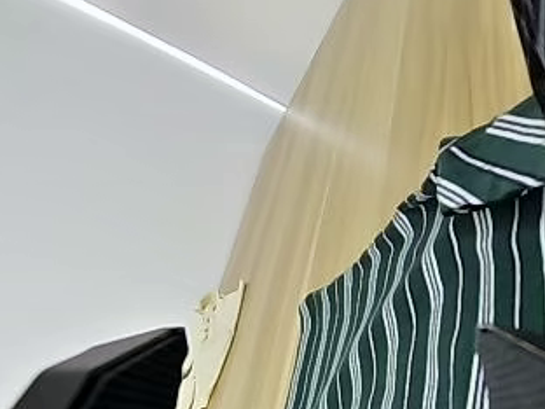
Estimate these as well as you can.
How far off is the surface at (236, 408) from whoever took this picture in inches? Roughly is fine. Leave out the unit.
20
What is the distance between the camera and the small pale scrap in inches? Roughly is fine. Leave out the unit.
27
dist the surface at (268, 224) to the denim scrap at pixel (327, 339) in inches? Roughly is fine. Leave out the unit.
No denim scrap in this image.
